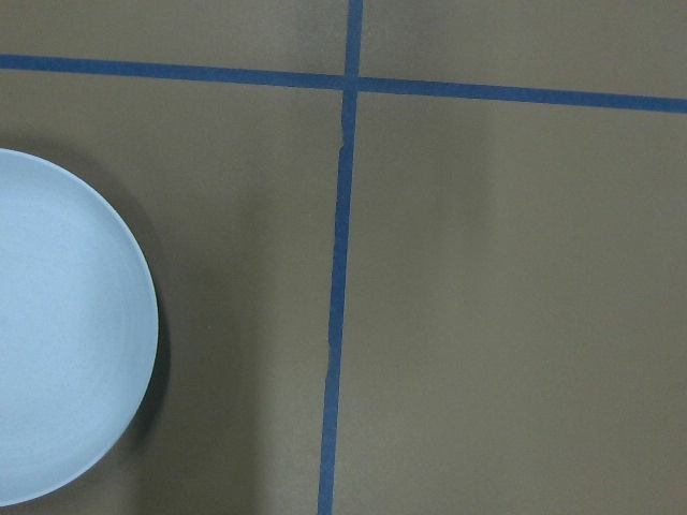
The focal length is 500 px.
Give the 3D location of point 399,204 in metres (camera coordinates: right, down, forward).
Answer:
(0.039, -0.036, 0.349)

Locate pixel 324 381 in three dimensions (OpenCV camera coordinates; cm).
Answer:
(-1.4, 8.8, 34.7)

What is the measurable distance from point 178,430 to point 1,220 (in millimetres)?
187

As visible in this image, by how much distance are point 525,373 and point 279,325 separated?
0.581ft

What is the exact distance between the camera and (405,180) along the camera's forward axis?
34.9 centimetres

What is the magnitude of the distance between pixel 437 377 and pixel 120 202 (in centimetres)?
25.1

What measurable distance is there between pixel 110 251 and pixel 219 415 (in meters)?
0.135

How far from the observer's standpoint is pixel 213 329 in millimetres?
344

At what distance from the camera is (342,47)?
0.347 m

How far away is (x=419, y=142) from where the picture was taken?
0.349 metres

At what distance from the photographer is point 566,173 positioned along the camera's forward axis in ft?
1.157

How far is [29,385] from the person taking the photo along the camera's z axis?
33.6cm

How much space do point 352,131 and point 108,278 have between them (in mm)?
195

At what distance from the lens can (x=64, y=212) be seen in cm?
33.5

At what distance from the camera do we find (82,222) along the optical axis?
1.098 feet

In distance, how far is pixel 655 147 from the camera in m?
0.355

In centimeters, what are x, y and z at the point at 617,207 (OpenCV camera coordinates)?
(19.5, -3.5, 35.4)

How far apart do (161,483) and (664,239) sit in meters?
0.395
